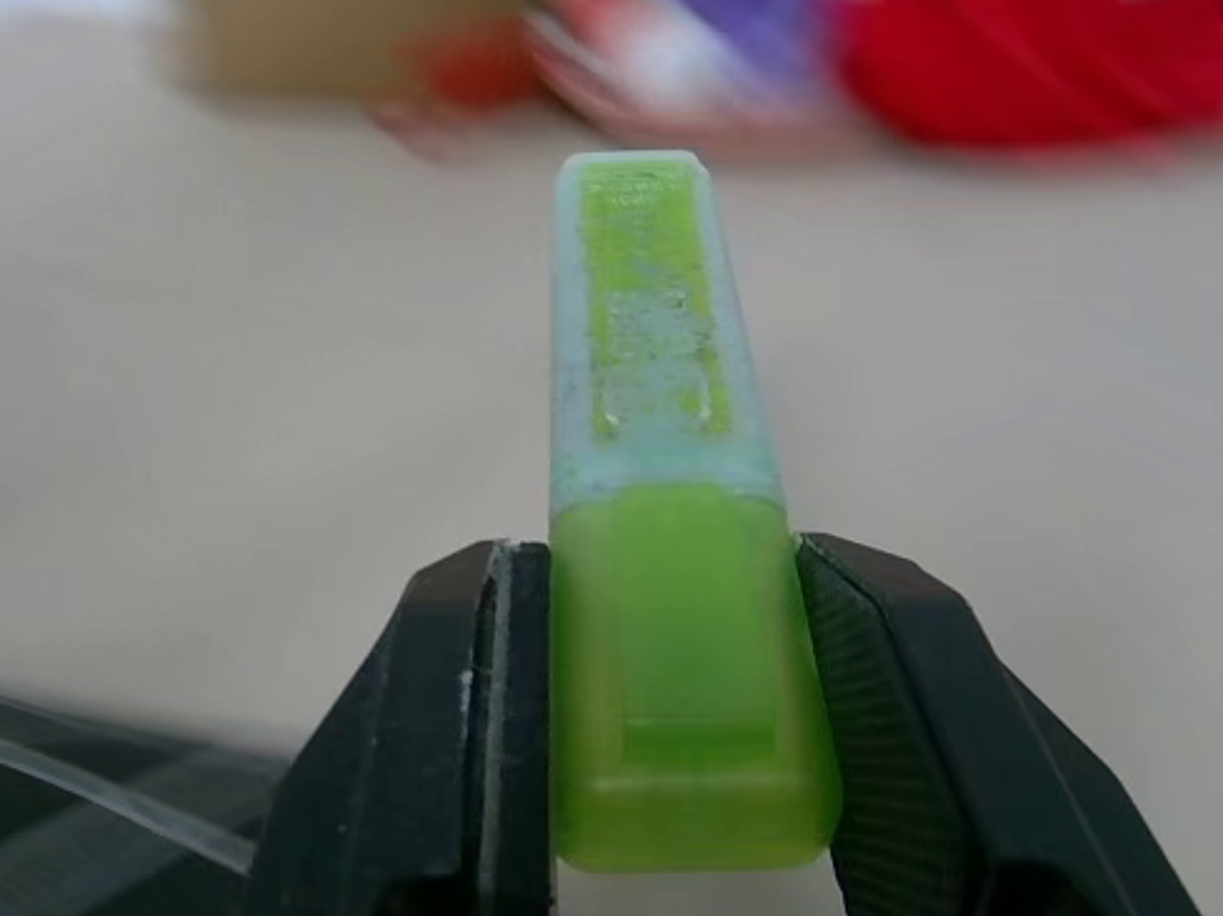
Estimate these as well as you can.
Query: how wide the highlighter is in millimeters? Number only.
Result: 22
